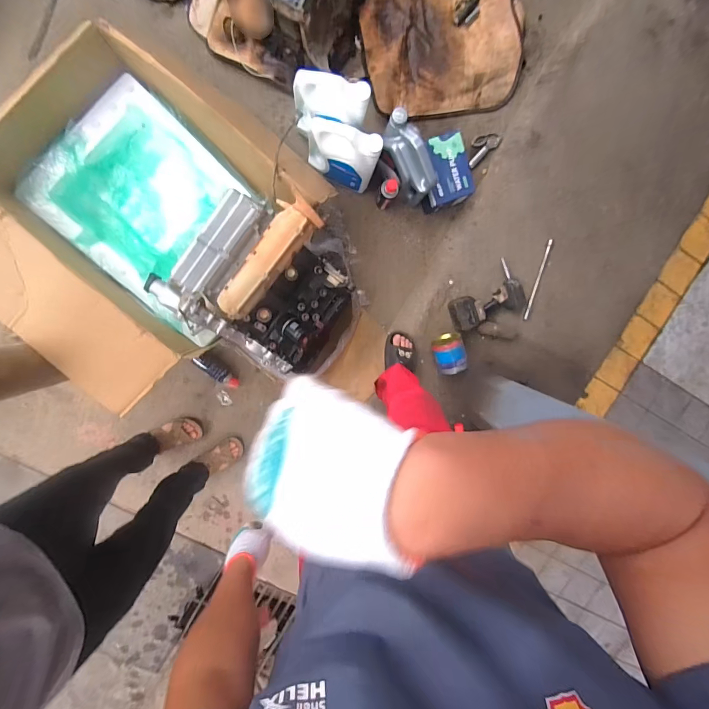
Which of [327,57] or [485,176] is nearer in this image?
[327,57]

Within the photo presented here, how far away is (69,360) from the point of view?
100.2 centimetres

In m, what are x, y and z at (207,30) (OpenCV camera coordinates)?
(-0.484, -1.069, 1.134)

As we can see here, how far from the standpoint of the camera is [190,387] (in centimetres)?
131.1

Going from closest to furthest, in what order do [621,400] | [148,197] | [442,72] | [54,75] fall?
[54,75] → [148,197] → [442,72] → [621,400]

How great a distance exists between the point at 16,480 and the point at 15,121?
1237 millimetres

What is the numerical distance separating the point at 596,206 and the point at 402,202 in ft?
2.462

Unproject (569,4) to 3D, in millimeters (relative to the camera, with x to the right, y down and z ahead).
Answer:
(814, -1322, 1298)

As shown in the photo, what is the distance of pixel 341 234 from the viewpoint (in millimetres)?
1296

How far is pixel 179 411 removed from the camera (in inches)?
52.51

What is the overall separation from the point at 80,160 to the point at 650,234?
79.29 inches

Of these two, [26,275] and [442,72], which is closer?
[26,275]

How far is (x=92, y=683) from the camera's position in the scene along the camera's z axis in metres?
1.497

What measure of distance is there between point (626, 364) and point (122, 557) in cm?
182.1

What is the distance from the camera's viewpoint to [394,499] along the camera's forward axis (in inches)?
7.15

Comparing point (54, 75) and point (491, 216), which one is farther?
point (491, 216)

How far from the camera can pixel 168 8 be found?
111.8 cm

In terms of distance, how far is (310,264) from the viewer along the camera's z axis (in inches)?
41.15

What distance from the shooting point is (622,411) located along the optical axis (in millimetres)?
1422

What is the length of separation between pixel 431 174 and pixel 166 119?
801mm

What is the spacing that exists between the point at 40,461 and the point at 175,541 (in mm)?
594

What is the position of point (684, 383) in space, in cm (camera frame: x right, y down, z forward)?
(145.0, 12.9, 151.1)

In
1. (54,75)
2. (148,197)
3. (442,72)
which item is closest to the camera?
(54,75)
